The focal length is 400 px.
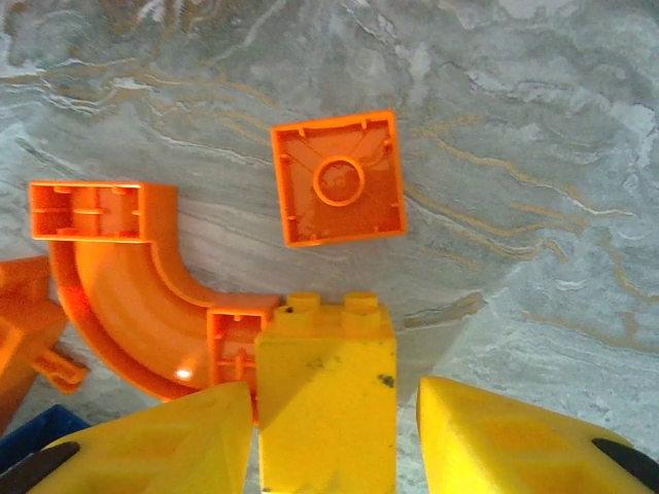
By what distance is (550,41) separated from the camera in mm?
109

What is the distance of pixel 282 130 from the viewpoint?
0.336ft

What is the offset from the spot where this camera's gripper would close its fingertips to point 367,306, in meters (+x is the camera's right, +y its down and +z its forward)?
(0.008, -0.021, 0.006)

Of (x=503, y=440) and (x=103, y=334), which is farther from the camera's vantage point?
(x=103, y=334)

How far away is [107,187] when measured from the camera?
0.105 meters

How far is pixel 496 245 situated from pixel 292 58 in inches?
3.12

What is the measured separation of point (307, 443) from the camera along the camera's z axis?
8.7 centimetres

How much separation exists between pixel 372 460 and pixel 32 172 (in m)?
0.128

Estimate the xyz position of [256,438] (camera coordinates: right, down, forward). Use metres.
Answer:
(-0.023, 0.059, 0.124)

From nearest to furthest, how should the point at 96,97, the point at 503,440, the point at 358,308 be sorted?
the point at 503,440 → the point at 358,308 → the point at 96,97

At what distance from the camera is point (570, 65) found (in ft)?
0.358

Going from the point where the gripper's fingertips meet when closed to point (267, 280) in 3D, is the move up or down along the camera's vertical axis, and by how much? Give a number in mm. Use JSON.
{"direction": "up", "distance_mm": 25}

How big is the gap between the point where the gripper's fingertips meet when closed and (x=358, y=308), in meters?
0.022

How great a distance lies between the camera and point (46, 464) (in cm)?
5.9

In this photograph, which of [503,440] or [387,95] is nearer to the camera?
[503,440]

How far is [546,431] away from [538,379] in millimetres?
58

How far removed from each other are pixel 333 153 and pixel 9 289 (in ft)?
0.324

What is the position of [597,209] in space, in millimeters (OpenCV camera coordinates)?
(75, -11, 112)

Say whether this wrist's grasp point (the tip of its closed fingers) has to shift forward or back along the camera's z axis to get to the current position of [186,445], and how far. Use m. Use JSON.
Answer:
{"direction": "back", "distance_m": 0.029}

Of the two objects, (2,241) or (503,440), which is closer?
(503,440)

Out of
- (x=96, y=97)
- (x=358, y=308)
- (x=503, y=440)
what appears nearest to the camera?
(x=503, y=440)

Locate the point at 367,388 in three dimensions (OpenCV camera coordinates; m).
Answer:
(0.008, 0.030, 0.084)

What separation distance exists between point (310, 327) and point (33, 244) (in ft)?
0.319

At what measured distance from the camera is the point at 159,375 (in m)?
0.116

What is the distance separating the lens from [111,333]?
11.4 cm

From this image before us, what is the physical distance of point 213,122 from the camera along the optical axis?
0.118m

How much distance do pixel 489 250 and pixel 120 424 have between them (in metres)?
0.099
